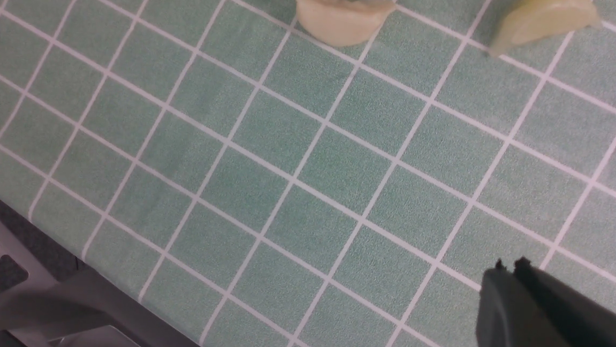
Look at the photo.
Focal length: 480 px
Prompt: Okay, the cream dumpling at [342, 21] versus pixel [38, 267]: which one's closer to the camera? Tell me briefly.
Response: The cream dumpling at [342, 21], by the look of it.

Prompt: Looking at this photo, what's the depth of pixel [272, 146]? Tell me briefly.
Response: Pixel [272, 146] sits about 300 mm away.

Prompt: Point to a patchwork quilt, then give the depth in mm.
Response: I can't tell, because I don't see any patchwork quilt.

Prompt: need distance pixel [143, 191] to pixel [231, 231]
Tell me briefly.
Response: It's about 65 mm.

